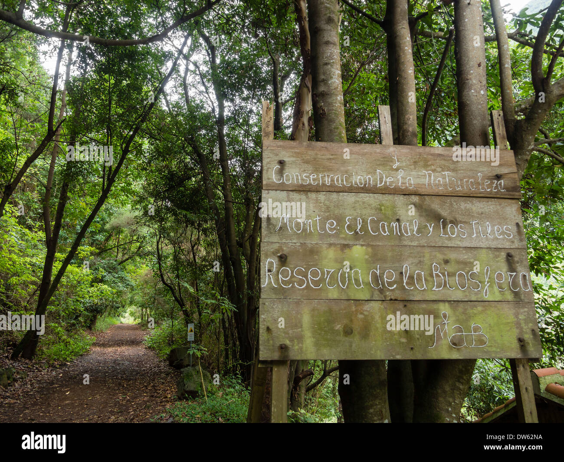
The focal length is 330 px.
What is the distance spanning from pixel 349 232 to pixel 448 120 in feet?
12.9

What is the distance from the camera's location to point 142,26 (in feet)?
24.2

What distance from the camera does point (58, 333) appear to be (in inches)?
409

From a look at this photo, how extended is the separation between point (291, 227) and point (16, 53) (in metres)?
9.43

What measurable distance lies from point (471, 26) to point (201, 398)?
658 centimetres

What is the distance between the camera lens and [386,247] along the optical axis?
203 centimetres

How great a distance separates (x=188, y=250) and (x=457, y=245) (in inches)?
324

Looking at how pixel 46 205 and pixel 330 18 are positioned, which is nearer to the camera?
pixel 330 18

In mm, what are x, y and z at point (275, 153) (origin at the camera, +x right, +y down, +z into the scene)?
(-39, -480, 2064)

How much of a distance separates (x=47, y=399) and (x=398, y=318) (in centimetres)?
779

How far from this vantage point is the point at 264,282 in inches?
73.3

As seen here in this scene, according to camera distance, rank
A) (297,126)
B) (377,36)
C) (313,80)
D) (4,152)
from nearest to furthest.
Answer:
1. (313,80)
2. (297,126)
3. (377,36)
4. (4,152)

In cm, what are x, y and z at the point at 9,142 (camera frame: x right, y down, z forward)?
(-607, -196, 741)

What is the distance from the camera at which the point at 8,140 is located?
24.7ft

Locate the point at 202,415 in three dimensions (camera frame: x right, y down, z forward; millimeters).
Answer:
(-1212, 2808, 5062)

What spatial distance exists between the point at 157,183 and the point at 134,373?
529 centimetres

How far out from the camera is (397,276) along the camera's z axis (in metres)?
1.99

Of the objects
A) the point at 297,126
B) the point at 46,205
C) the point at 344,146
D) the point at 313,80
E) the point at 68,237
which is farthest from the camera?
the point at 68,237

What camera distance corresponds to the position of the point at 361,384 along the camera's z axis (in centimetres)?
224

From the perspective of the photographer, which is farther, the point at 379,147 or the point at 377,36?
the point at 377,36

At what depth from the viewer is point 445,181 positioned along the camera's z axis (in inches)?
85.3

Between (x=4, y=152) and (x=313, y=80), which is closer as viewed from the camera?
(x=313, y=80)

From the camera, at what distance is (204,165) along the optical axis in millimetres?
7867
